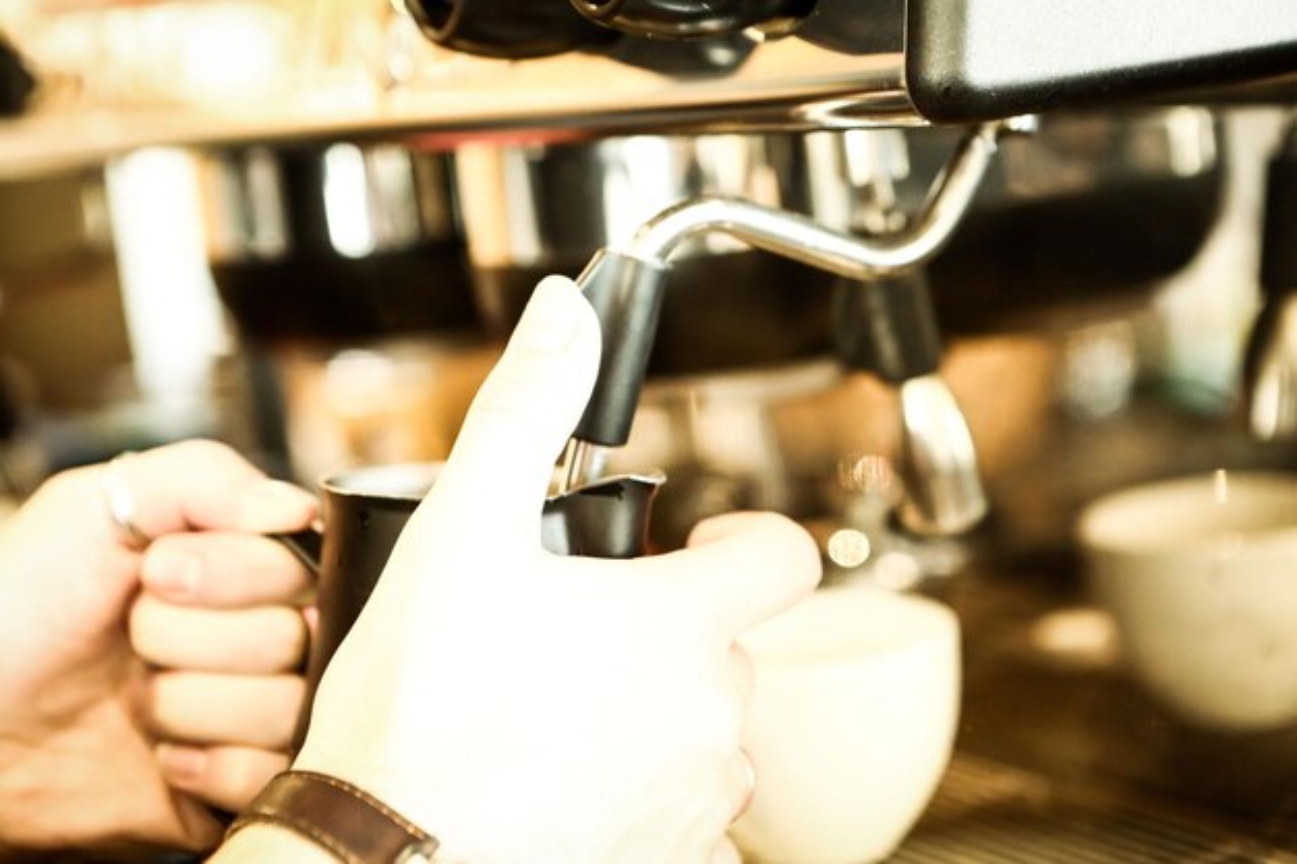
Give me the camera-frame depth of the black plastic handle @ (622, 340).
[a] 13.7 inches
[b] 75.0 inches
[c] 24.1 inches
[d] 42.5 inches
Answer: c
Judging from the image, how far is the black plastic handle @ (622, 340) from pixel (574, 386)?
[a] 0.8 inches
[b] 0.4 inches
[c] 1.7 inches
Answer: a
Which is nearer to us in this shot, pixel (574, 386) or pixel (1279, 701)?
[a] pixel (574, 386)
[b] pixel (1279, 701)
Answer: a
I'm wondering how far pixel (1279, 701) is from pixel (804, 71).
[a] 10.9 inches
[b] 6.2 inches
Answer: a
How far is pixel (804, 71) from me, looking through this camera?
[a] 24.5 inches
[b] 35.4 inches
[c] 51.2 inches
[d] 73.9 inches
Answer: a
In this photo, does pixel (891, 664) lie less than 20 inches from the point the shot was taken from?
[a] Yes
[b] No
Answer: b
